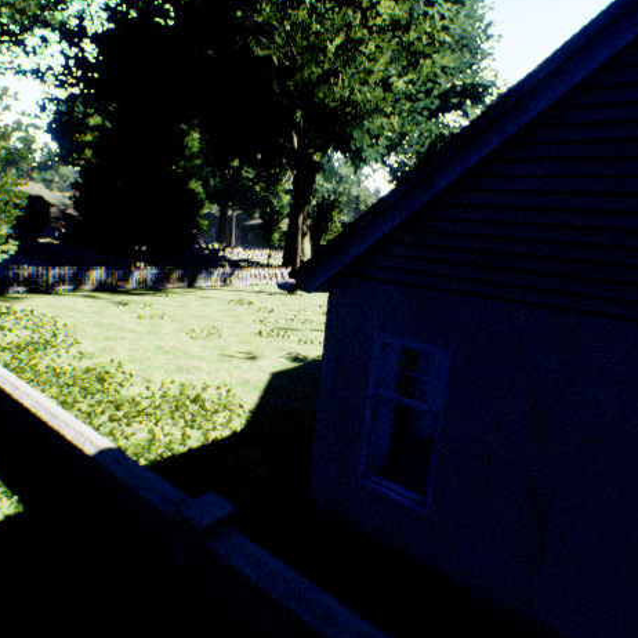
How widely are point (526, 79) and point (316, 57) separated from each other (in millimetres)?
22657

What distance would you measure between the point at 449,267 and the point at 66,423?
602cm

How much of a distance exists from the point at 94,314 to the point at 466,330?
17.1 m

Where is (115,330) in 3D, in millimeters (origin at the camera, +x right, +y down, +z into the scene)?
(-7126, 376, 15942)

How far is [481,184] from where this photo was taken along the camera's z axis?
15.1ft

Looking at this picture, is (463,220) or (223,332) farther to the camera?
(223,332)

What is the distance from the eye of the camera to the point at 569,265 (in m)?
4.16

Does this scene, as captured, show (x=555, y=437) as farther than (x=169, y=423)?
No

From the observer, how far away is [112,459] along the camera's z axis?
6041 mm

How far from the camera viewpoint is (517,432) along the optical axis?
4.62 metres

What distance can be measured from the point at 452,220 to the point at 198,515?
418 centimetres

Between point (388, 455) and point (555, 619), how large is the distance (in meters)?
3.69

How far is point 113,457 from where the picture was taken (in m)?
6.06

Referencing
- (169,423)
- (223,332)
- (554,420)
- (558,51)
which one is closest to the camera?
(558,51)

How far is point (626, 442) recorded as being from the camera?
13.1 ft

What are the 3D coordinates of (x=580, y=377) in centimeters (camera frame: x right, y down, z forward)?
(254, 56, 419)

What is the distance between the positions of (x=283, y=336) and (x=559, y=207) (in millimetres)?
13568

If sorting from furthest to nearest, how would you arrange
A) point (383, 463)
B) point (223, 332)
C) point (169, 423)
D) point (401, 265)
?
1. point (223, 332)
2. point (169, 423)
3. point (383, 463)
4. point (401, 265)

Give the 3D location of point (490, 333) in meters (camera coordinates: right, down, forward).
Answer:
(1.86, 0.15, 4.70)

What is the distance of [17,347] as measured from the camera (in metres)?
13.0

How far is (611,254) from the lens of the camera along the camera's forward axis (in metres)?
3.93

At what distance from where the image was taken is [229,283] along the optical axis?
99.4 ft

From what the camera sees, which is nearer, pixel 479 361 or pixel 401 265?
pixel 479 361
